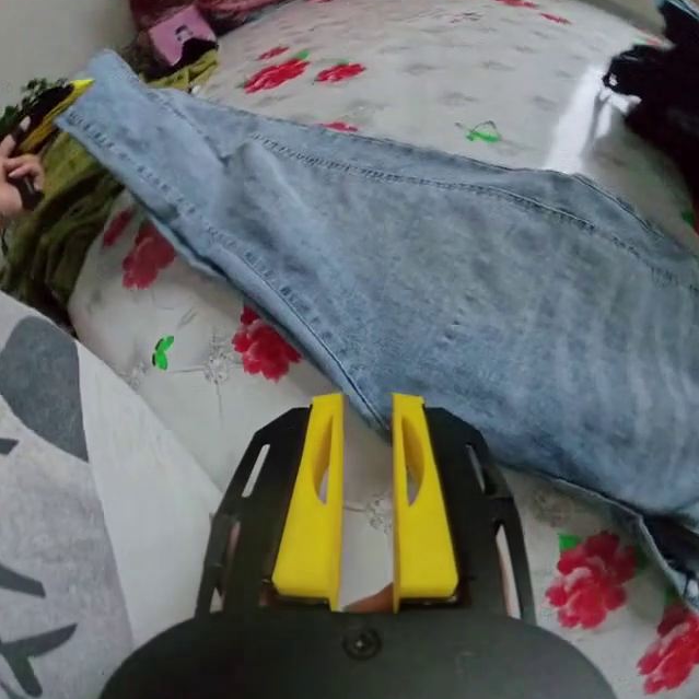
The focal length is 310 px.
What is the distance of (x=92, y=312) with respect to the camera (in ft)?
1.251

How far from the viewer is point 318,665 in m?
0.033

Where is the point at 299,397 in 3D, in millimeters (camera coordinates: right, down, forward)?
(-40, 38, 241)

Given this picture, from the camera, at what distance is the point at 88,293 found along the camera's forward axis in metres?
0.405

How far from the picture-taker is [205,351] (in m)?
0.284

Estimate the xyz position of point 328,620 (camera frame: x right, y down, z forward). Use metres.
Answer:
(-0.004, 0.047, 0.040)

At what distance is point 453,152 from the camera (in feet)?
0.923

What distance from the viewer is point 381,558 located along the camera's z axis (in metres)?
0.181

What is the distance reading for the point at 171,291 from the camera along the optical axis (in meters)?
0.331

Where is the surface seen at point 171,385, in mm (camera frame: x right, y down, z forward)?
(-183, 31, 284)

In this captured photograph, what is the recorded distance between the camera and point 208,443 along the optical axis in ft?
0.824

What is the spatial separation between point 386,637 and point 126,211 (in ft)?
2.156

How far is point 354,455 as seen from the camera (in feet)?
0.691
